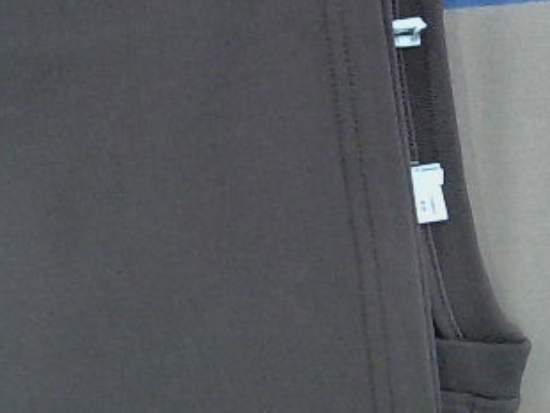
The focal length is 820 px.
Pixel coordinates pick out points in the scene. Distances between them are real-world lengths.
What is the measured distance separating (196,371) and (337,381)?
4.9cm

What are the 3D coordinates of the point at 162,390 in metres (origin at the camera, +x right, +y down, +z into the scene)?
(-0.039, 0.064, 0.287)

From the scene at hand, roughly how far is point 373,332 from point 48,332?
113mm

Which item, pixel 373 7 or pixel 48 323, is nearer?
pixel 373 7

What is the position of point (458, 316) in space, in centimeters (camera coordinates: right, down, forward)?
(6.1, 3.7, 27.4)

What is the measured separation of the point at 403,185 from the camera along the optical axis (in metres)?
0.273

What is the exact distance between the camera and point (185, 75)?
0.280 metres

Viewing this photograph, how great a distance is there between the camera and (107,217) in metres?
0.286

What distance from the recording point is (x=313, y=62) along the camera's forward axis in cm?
27.4

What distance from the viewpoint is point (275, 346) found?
0.281 m

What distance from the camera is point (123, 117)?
0.283 m

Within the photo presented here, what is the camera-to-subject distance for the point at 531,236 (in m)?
0.273

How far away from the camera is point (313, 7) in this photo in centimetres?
27.1

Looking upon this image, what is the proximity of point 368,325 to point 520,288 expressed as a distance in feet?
0.172

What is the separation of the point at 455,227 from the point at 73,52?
0.144 metres

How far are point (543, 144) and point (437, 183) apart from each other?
37 mm

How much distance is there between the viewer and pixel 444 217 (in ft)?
0.892

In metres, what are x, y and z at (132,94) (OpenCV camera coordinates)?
(-0.049, -0.039, 0.282)

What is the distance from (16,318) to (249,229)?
89 mm
